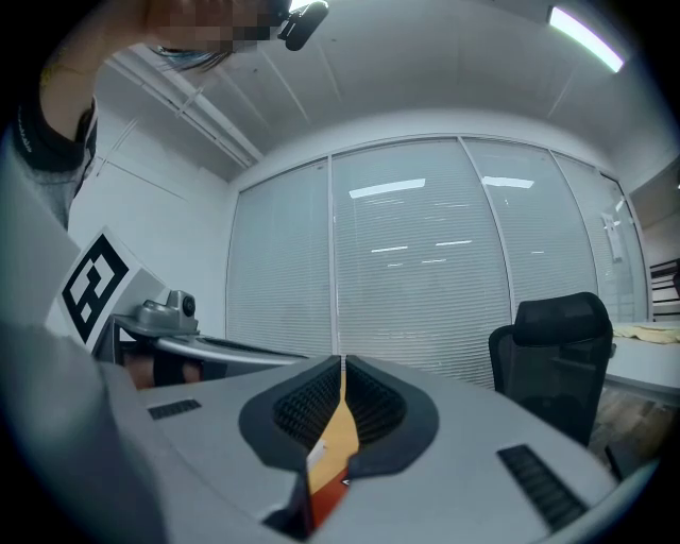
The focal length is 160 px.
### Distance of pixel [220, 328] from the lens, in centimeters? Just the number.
124.3

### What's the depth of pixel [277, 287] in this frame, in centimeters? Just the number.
114.2

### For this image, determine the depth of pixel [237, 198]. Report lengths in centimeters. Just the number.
148.1

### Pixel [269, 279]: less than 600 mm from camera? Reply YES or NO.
NO

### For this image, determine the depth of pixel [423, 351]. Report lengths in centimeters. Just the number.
80.3

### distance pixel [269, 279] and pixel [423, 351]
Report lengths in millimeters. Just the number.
1155

